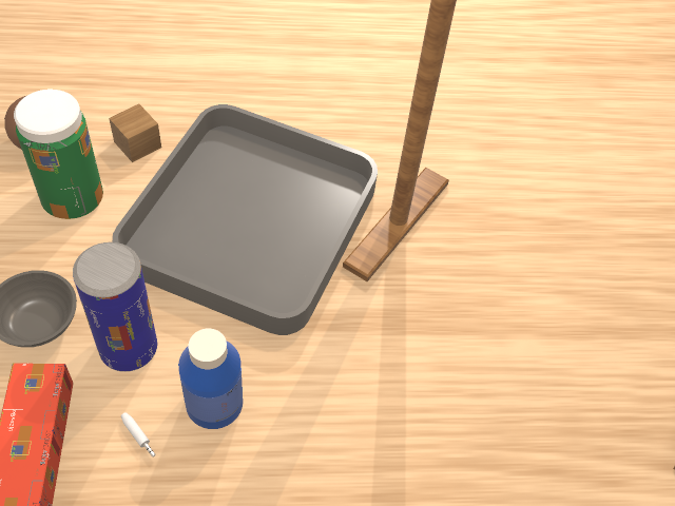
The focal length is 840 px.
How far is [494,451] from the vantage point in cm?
74.0

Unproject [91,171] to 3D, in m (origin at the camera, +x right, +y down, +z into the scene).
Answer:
(-0.241, -0.080, 0.821)

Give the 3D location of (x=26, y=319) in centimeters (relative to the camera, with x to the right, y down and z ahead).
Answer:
(-28.9, 6.2, 78.1)

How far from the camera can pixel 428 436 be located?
2.442 ft

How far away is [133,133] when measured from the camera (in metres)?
0.88

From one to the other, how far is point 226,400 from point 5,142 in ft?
1.37

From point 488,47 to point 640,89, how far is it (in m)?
0.19

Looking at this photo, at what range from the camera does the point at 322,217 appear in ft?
2.87

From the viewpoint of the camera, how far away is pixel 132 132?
0.88 meters

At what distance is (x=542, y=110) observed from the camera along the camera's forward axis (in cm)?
99.5

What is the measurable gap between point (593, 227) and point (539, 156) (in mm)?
108

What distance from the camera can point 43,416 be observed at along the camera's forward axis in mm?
691

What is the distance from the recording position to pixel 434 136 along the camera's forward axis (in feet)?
3.14

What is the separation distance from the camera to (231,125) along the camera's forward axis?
93.9 cm

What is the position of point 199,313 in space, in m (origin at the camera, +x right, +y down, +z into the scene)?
(-0.132, 0.058, 0.802)
